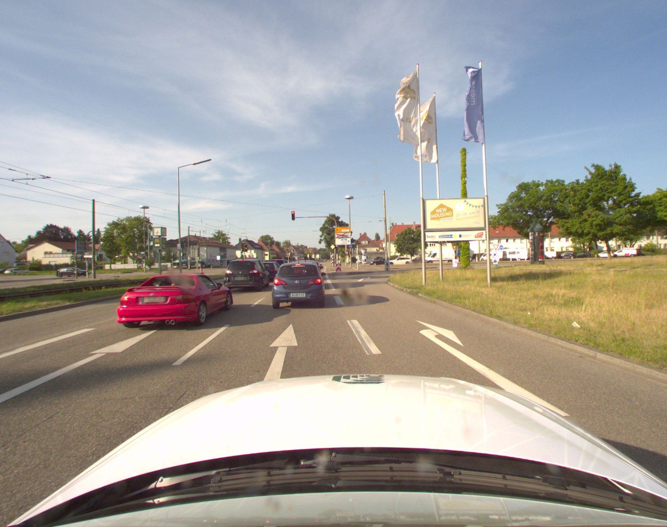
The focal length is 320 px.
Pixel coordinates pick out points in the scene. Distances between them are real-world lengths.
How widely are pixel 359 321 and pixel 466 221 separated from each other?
10196mm

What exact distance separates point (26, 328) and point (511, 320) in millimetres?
11177

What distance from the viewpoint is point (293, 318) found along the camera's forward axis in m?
8.51

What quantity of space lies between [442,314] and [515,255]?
76699mm

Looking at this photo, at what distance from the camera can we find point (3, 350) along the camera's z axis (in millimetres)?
6029

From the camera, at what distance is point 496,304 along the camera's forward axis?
952 cm

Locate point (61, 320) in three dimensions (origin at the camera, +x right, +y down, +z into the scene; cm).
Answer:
(-728, 150, 908)

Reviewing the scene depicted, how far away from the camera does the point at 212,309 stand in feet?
28.4

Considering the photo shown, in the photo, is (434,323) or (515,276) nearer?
(434,323)

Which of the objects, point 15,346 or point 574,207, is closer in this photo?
point 15,346

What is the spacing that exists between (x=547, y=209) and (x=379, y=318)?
55.6 m

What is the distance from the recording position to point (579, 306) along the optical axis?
8.71 m

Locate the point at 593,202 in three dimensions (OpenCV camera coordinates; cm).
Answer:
(2966, -683, 3398)

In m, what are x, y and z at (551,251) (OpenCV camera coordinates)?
(53.65, -2.82, 74.06)

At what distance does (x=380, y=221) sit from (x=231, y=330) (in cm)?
3349

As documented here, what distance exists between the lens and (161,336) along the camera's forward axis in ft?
22.4

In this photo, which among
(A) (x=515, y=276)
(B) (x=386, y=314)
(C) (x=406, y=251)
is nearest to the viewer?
(B) (x=386, y=314)

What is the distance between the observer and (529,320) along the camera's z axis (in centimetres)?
708

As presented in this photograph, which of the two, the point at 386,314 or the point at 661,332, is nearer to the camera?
the point at 661,332

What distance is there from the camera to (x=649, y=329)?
19.2 feet

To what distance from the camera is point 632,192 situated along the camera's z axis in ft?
107

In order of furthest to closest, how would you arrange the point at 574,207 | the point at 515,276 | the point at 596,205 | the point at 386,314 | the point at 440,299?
the point at 574,207, the point at 596,205, the point at 515,276, the point at 440,299, the point at 386,314

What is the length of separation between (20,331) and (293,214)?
33.3 metres
